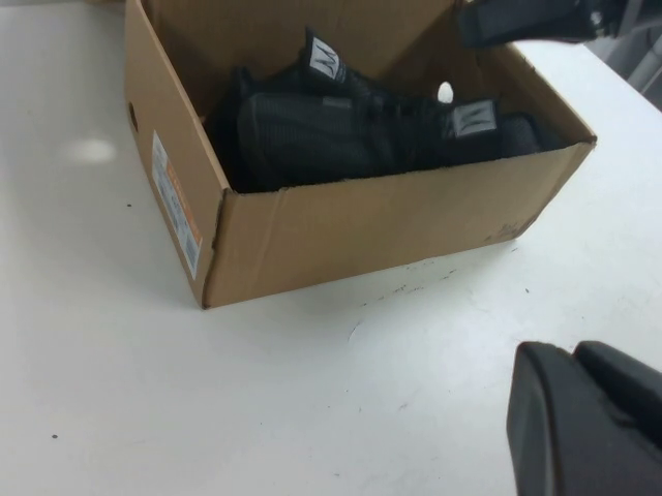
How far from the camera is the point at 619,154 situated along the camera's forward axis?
29.15 inches

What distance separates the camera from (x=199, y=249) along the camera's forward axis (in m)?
0.425

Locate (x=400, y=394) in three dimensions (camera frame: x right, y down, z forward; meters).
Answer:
(0.054, 0.097, 0.461)

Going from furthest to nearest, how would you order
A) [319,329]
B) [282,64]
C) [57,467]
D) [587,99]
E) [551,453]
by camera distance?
[587,99] → [282,64] → [319,329] → [57,467] → [551,453]

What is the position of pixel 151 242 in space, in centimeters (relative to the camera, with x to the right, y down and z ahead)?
(-13.6, -1.6, 48.6)

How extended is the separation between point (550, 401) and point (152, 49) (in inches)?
16.71

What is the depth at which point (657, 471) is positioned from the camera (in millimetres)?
68

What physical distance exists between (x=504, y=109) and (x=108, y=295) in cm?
38.2

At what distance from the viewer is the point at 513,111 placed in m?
0.571

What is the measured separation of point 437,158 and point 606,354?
0.399 metres

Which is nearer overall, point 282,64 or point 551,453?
point 551,453

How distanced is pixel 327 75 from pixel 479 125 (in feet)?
0.417

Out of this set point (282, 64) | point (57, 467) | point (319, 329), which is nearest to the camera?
point (57, 467)

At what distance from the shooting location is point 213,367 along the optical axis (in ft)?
1.425

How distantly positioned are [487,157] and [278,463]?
0.275 m

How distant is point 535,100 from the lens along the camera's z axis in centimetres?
54.9

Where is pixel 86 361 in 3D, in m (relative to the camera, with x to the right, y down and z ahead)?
(-0.157, 0.065, 0.413)

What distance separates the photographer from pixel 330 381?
0.452m

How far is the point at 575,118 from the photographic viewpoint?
51.6 centimetres

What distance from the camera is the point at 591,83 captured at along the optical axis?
2.724 feet

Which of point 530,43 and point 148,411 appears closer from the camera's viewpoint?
point 148,411

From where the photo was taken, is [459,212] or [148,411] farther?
[459,212]

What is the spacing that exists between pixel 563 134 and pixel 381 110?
0.517 feet
